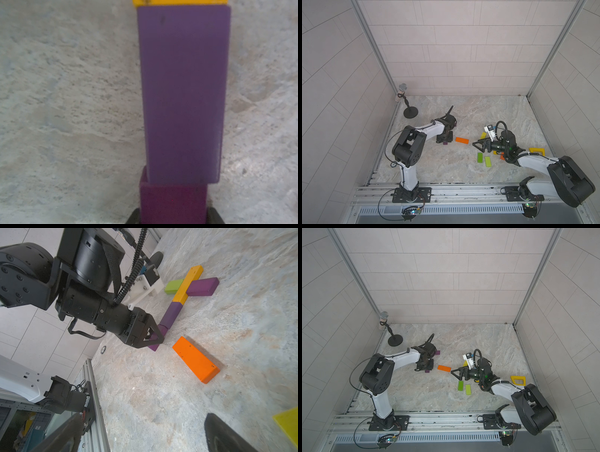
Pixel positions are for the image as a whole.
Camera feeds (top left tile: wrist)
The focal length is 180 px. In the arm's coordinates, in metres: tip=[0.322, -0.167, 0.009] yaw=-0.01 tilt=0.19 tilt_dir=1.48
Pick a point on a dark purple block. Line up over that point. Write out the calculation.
Dark purple block: pixel (173, 202)
Spot straight below the gripper: (175, 214)
Offset right in the image ~ -0.001 m
Offset up in the image ~ 0.020 m
Image right, in the arm's axes = (cos(yaw), sin(yaw)) = (cos(-0.01), sin(-0.01)) = (1.000, -0.010)
Image up, in the arm's axes = (-sin(yaw), cos(yaw)) = (0.010, 1.000)
Move = offset right * image right + offset up * image up = -0.001 * (1.000, -0.010) + 0.020 * (0.010, 1.000) = (-0.001, 0.020) m
New position = tip + move = (0.322, -0.167) + (-0.001, 0.020) = (0.321, -0.147) m
Length of the move = sqrt((-0.001)**2 + 0.020**2) = 0.02002 m
Already lined up (within 0.02 m)? 0.02002 >= 0.02, so no
